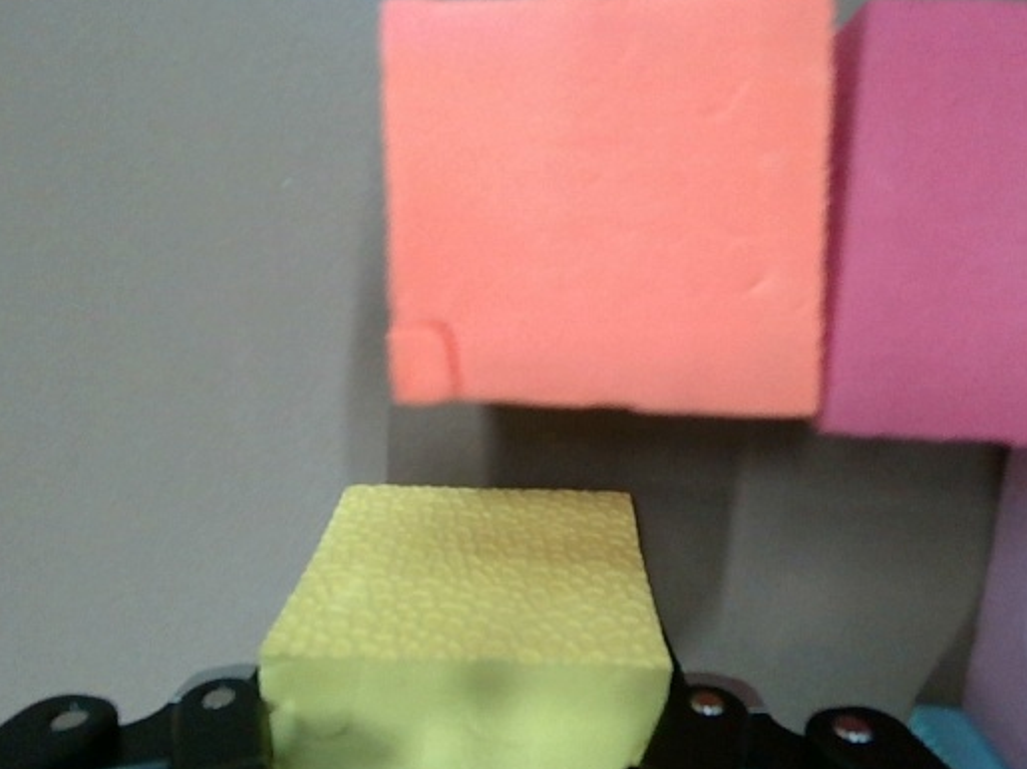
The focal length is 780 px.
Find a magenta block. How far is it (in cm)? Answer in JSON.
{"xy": [1002, 234], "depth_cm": 10.2}
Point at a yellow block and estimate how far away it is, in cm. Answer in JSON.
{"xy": [465, 642], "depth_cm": 11.4}
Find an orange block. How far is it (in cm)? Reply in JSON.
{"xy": [603, 192], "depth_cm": 10.8}
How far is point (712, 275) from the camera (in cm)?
10.8
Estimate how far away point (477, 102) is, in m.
0.109
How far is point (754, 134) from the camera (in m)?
0.105
